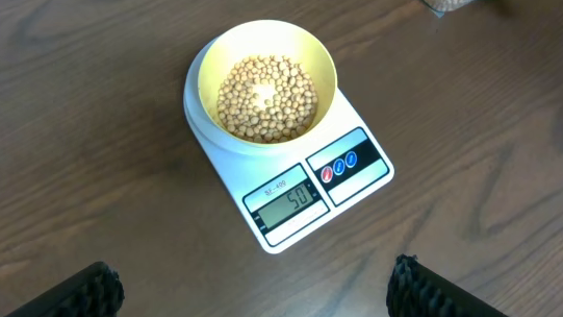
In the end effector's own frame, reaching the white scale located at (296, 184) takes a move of 0.040 metres right, 0.090 metres down and 0.214 metres forward.
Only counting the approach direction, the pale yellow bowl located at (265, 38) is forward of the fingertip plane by 0.263 metres.
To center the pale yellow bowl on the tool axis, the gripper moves 0.010 metres right and 0.038 metres up.
